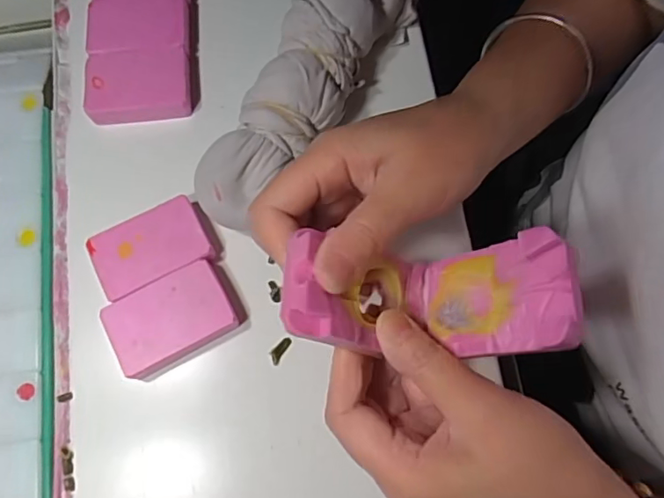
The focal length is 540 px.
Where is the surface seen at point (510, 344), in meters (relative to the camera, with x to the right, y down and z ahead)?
(0.072, 0.039, 0.221)

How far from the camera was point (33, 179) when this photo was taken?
1.120ft

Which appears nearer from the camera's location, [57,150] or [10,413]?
[10,413]

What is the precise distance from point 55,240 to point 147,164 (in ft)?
0.253

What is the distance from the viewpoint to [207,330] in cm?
30.4

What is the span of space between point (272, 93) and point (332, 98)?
0.121ft

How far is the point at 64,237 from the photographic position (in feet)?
1.113

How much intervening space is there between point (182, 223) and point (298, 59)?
120 millimetres

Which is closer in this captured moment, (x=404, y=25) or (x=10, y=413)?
(x=10, y=413)

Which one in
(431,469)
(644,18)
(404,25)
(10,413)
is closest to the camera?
(431,469)

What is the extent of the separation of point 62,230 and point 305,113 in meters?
0.175

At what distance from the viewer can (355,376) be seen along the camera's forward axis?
0.789ft

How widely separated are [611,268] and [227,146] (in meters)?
0.218

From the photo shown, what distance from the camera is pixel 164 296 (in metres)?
0.310

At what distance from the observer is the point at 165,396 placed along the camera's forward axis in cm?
31.4

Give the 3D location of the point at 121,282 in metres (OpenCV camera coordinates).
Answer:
(-0.125, 0.020, 0.312)

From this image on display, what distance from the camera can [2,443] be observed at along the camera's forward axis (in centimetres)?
29.6

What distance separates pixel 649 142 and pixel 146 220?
27.1 cm

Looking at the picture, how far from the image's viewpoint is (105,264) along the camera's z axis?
0.315m

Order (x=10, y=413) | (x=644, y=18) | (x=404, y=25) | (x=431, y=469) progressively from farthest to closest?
(x=404, y=25)
(x=644, y=18)
(x=10, y=413)
(x=431, y=469)

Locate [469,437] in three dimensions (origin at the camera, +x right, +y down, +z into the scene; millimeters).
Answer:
(54, 74, 214)

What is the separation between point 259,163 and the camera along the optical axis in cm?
30.5

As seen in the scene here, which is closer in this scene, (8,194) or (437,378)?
(437,378)
